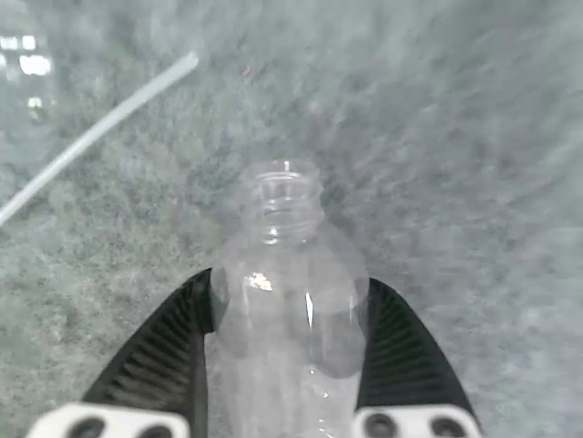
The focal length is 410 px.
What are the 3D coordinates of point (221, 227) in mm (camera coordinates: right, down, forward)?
(-28, 3, 145)

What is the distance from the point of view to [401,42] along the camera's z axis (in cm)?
13.9

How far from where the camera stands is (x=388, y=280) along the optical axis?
16.1cm

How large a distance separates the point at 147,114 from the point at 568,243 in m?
0.166

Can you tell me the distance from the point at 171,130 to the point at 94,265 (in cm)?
5.5

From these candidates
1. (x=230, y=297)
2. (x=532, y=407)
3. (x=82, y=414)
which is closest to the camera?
(x=82, y=414)

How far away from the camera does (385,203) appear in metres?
0.153

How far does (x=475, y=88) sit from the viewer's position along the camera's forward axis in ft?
0.476

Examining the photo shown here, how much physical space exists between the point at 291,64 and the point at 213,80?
2.6cm

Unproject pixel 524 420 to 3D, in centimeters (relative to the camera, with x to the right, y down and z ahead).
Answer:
(10.1, 9.0, 18.4)

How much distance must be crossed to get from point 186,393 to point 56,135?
9.5cm

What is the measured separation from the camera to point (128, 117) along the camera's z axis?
134mm

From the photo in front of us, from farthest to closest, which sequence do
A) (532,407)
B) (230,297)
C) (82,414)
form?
1. (532,407)
2. (230,297)
3. (82,414)

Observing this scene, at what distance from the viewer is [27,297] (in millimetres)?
144

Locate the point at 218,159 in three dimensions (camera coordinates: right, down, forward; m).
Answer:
(-0.028, -0.021, 0.141)

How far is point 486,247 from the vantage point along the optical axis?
162mm

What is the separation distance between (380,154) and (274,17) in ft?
0.190

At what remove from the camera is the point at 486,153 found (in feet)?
0.498

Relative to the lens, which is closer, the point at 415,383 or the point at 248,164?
the point at 415,383

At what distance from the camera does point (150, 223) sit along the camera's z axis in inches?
5.62

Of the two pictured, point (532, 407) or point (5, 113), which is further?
point (532, 407)
